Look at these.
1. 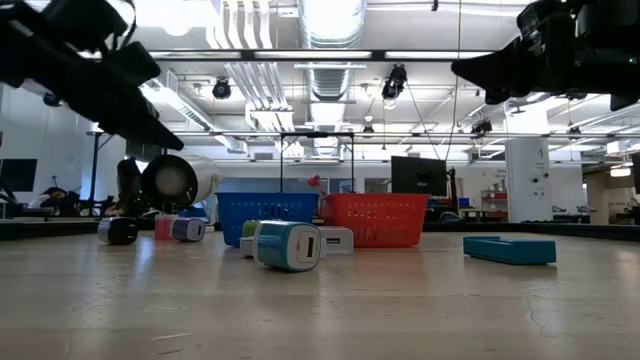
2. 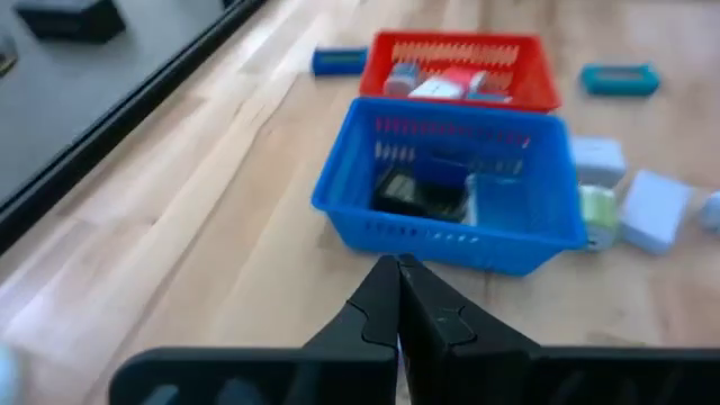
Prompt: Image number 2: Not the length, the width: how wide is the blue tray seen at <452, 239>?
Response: 152 millimetres

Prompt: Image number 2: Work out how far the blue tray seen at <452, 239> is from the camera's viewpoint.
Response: 211 millimetres

